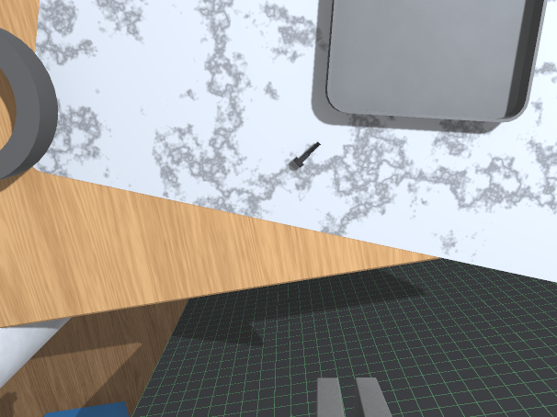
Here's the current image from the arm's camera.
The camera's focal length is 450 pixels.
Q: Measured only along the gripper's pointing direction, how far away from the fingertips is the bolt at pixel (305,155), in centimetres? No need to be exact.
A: 21 cm
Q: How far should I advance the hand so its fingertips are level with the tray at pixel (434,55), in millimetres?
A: 213 mm
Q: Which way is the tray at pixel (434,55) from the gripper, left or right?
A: right
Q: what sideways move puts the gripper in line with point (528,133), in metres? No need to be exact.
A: right by 0.15 m
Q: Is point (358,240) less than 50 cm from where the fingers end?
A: yes
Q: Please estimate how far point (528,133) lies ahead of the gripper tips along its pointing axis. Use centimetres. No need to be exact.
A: 21 cm
